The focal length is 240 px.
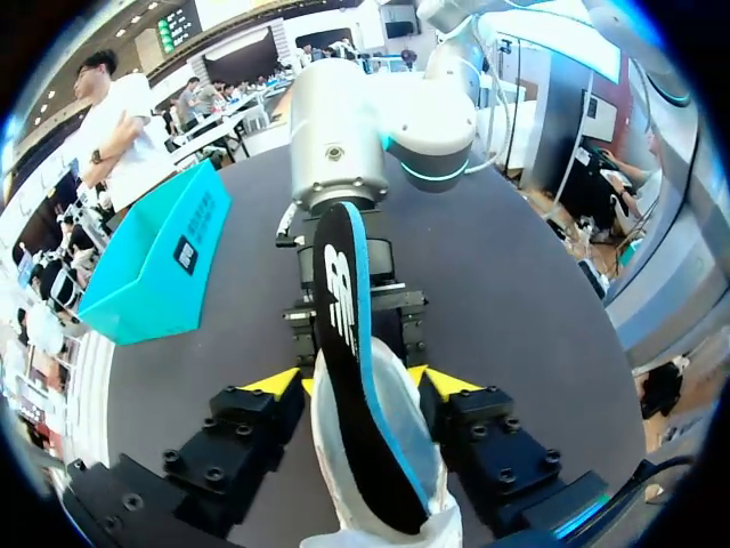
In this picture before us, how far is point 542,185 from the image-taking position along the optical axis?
1.463 metres

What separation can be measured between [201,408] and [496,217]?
56.3 centimetres

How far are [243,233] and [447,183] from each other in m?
0.390

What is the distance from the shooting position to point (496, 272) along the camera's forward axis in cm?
31.3

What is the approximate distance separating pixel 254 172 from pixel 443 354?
0.680m

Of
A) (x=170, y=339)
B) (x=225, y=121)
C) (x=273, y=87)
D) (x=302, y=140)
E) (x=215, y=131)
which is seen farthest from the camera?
(x=273, y=87)

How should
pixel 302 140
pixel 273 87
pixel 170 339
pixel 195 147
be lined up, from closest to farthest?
pixel 302 140
pixel 170 339
pixel 195 147
pixel 273 87

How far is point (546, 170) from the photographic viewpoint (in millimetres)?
1331

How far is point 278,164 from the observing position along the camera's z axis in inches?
24.34

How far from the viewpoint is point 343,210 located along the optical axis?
0.382 ft

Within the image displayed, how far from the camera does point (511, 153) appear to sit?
1371 millimetres

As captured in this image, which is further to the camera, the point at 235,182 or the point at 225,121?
the point at 225,121

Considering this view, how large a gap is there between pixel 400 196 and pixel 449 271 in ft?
0.625

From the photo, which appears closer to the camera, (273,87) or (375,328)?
(375,328)

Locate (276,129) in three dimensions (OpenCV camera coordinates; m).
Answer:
(-0.788, -1.369, 1.795)

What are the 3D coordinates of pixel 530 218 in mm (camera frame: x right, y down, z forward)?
(317, -115, 365)

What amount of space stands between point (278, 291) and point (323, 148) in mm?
225

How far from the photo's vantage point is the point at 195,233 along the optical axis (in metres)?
0.362

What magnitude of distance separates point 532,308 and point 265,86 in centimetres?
547.5

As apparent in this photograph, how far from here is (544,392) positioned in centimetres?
20.4

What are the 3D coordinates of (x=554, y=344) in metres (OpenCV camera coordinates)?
(0.252, 0.085, 0.234)

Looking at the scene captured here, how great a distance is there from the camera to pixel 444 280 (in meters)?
0.318

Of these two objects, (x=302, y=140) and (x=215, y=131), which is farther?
(x=215, y=131)
